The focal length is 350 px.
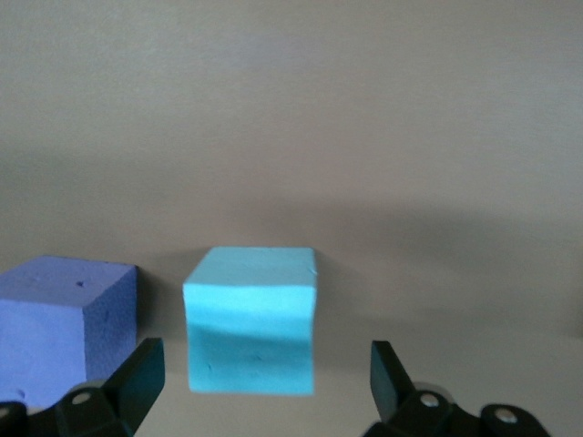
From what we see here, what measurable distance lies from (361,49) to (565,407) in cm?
27.2

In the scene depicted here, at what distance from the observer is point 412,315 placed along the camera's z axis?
22.8cm

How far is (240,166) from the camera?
0.687 ft

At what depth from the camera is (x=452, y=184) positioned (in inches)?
8.24

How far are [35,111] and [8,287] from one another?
0.101 metres

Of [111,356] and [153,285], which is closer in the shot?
[111,356]

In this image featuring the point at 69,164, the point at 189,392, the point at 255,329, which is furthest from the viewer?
the point at 189,392

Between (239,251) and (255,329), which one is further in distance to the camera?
(239,251)

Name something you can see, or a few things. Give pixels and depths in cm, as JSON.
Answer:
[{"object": "block", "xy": [250, 318], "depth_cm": 16.5}]

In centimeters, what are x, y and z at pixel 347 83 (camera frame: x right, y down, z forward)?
(3.0, -7.7, 19.8)

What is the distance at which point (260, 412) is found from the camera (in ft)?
0.808

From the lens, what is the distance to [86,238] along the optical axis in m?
0.221

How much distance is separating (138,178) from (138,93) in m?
0.049

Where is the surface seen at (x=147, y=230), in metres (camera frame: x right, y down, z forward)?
(-0.091, 0.007, 0.219)

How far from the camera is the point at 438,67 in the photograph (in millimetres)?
195

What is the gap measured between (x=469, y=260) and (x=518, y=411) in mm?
135

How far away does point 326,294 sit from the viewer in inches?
8.91

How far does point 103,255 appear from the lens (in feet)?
0.733
